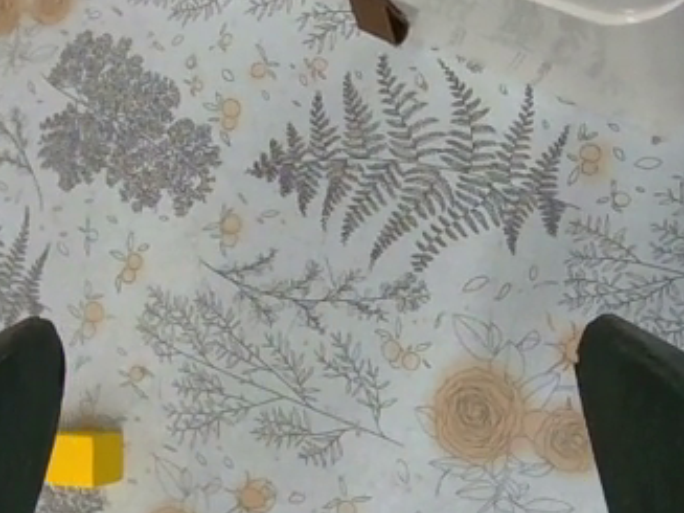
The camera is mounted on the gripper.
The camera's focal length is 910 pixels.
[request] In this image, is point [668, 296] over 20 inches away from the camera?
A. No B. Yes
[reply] A
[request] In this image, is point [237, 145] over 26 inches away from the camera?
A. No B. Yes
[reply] A
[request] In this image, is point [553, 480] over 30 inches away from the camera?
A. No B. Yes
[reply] A
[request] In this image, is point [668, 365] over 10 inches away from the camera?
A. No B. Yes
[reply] A
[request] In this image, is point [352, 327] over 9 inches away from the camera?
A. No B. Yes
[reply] B
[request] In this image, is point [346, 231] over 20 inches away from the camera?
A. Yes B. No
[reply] B
